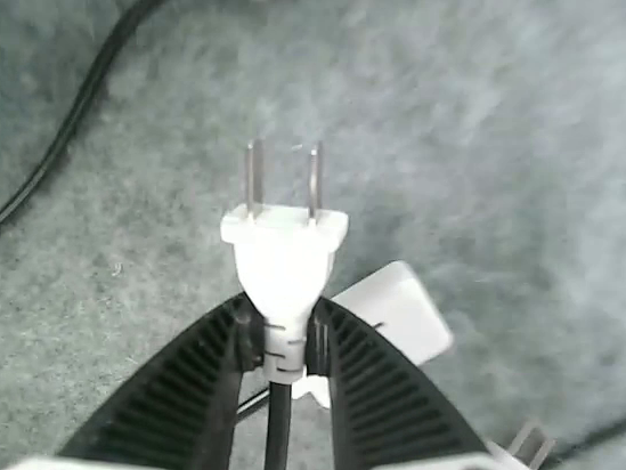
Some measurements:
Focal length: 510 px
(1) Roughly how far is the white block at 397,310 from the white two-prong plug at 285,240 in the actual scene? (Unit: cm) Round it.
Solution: 9 cm
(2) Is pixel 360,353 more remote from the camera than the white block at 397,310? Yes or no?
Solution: No
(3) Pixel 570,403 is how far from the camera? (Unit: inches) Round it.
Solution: 8 in
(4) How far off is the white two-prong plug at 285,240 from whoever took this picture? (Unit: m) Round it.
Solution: 0.11 m
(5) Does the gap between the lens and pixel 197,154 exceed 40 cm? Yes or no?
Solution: No
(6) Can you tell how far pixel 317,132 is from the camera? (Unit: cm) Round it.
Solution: 17 cm
